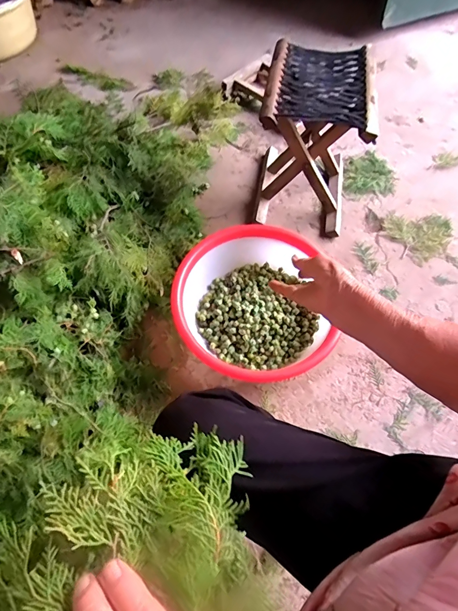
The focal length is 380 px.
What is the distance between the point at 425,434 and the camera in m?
0.780

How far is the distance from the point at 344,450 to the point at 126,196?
86.1 centimetres

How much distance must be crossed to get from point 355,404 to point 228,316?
0.339 meters

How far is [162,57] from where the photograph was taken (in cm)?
144.4

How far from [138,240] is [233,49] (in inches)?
39.59

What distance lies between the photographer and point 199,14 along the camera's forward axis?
1.576 metres

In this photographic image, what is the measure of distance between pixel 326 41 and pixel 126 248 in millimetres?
1299

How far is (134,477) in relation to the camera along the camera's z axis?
10.53 inches

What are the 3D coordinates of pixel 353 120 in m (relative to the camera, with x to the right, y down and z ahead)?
(0.251, -0.373, 0.759)

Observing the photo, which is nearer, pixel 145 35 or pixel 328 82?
pixel 328 82

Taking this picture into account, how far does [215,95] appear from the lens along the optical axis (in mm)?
1261

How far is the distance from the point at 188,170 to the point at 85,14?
1026mm

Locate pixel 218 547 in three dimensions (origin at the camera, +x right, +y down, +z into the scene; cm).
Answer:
(-0.6, 14.8, 22.9)

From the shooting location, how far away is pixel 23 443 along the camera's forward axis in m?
0.659

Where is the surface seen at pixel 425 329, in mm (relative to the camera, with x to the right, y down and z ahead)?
(198, 24, 378)

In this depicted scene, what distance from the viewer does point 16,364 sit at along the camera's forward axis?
660mm

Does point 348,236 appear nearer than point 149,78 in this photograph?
Yes

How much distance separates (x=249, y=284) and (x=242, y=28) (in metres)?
1.246

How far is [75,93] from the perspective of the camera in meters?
1.291

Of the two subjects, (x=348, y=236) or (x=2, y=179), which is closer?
(x=2, y=179)

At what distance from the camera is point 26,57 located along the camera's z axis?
1.460 meters

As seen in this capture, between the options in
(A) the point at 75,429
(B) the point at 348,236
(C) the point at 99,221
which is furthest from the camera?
(B) the point at 348,236

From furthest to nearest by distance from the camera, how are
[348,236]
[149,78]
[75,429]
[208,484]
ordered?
[149,78] → [348,236] → [75,429] → [208,484]
